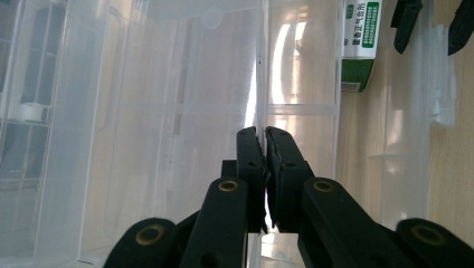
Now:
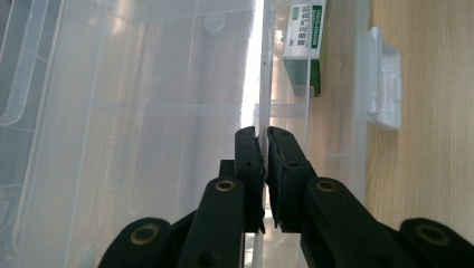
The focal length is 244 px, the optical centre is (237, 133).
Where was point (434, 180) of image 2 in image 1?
out of view
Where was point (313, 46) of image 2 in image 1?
[369, 45]
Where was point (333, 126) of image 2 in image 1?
[379, 123]
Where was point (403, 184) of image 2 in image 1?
[455, 183]
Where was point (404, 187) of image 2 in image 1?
[457, 185]
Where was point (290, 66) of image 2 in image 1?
[342, 65]
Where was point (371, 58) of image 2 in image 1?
[435, 57]
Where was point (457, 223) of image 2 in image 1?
out of view
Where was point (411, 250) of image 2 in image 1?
on the gripper
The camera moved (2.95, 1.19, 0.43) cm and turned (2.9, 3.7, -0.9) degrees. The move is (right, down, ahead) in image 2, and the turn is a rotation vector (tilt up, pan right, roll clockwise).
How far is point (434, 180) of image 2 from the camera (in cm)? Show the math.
In image 1: out of view, so can't triangulate
Depth ~ 22.5 cm
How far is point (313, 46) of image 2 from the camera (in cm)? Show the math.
In image 1: (369, 45)
Lens distortion: small
Without the rotation = (369, 45) rotated by (-2.9, -3.7, 0.9) degrees = (349, 63)
Parallax in x = 349 - 313 = 36 px
Pixels from centre = 349 - 237 = 112 px
Depth = (focal length * move right - pixels from centre * move ahead) / parallax = (244 * 2.95 - 112 * 0.43) / 36 = (719.8 - 48.16) / 36 = 671.64 / 36 = 18.7 cm
